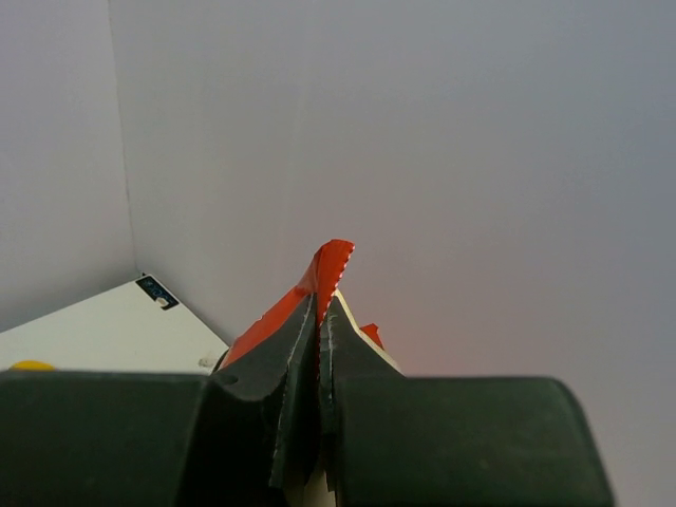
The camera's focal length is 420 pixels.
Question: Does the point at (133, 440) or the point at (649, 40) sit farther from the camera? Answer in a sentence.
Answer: The point at (649, 40) is deeper.

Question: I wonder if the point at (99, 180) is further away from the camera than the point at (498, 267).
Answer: yes

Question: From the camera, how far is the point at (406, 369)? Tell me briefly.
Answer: Close to 52.4 centimeters.

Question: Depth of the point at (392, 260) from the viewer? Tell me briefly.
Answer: Roughly 47.9 centimeters from the viewpoint.

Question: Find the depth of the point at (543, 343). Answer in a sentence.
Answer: The point at (543, 343) sits about 39.7 centimeters away.

